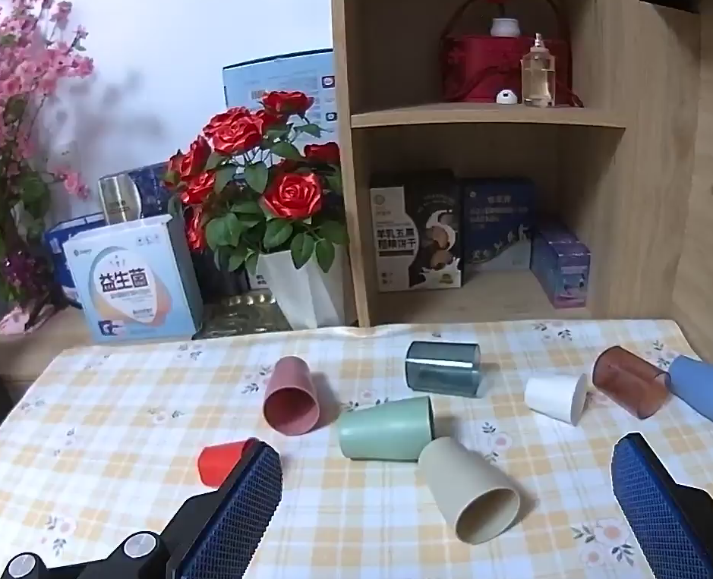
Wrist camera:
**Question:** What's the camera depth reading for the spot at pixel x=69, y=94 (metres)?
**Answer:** Its depth is about 1.008 metres.

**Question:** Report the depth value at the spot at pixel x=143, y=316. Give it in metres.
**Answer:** Roughly 0.914 metres from the viewpoint.

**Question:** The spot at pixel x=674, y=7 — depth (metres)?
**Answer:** Depth: 0.495 metres.

